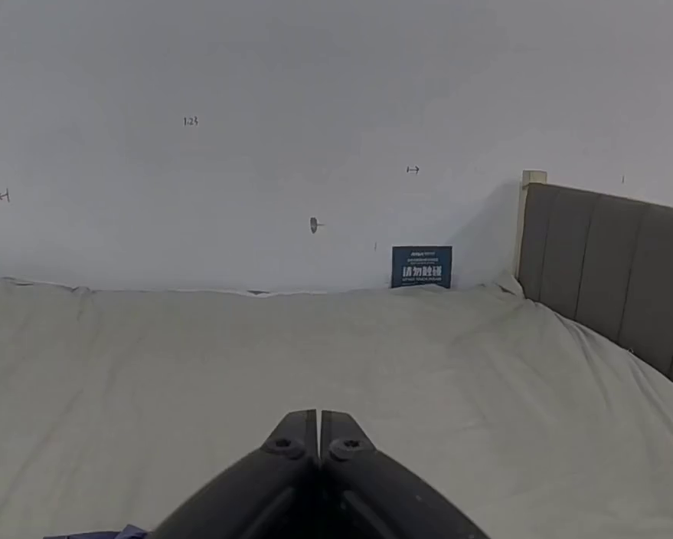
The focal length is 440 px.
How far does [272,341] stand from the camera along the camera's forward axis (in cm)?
84.4

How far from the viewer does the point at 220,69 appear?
3.434ft

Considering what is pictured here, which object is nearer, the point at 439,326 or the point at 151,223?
the point at 439,326

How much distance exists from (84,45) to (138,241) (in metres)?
0.597

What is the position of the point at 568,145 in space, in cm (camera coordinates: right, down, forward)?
(71.4, -36.5, 117.1)

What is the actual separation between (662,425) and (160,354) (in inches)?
32.57

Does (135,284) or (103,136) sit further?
(135,284)

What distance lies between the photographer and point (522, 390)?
0.633 meters

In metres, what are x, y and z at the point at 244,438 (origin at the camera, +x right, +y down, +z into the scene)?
(-0.120, 0.226, 0.543)

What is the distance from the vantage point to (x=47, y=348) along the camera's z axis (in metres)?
0.717

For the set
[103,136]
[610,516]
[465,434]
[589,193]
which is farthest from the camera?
[103,136]

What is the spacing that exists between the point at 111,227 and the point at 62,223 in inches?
6.61

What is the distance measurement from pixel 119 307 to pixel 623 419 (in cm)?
104.4

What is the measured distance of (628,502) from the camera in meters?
0.378

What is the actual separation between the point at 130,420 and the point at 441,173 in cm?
97.5

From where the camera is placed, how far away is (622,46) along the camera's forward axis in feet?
3.592

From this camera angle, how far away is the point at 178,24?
1.002 m

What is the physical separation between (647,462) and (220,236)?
3.532 ft

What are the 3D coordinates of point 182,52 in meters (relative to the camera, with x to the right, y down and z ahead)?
(-0.418, -0.579, 1.025)

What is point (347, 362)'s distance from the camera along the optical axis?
761 millimetres

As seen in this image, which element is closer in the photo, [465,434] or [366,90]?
[465,434]

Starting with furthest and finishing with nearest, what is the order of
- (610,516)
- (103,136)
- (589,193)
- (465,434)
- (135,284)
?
(135,284) > (103,136) > (589,193) > (465,434) > (610,516)

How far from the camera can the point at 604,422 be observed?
51.7 centimetres
